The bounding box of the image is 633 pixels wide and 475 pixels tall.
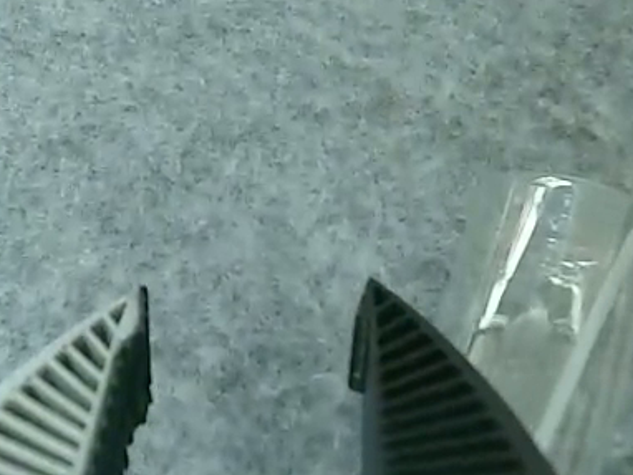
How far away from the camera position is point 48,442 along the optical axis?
0.10 meters

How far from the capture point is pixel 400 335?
124 millimetres

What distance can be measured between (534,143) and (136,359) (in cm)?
13.2

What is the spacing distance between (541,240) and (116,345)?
4.77 inches

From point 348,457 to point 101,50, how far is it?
0.12 m

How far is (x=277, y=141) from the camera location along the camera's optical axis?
197 millimetres

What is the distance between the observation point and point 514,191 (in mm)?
203

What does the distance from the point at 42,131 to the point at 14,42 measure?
2.8 centimetres

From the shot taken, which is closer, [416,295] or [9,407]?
[9,407]

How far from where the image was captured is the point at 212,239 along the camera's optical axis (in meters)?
0.19

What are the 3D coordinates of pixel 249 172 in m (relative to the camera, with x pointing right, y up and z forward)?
(-0.017, 0.017, 0.193)

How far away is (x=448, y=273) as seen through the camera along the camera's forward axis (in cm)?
19.4

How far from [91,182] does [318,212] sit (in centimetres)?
5.9

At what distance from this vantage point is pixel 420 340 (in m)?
0.12

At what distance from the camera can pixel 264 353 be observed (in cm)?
18.0

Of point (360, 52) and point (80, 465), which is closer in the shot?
point (80, 465)

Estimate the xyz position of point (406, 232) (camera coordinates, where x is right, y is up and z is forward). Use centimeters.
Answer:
(2.3, 0.1, 19.5)

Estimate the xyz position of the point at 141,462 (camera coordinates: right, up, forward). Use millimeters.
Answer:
(-40, -52, 169)

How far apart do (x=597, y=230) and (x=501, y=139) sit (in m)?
0.03

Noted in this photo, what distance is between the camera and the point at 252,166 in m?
0.19
